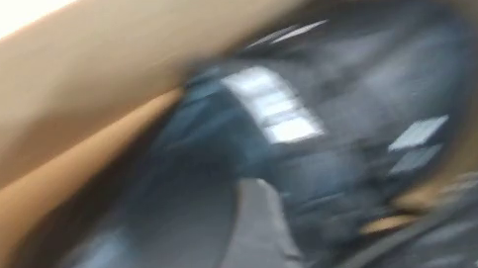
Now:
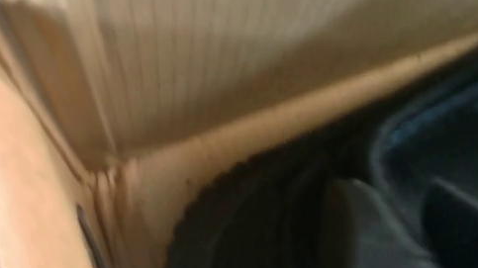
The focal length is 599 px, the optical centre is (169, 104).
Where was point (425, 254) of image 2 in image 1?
on the gripper
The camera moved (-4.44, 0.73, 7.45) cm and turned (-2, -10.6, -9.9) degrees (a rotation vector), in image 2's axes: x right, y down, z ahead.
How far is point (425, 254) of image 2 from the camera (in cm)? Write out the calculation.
In image 1: it moves with the camera, so can't triangulate
Estimated depth ≈ 7.5 cm
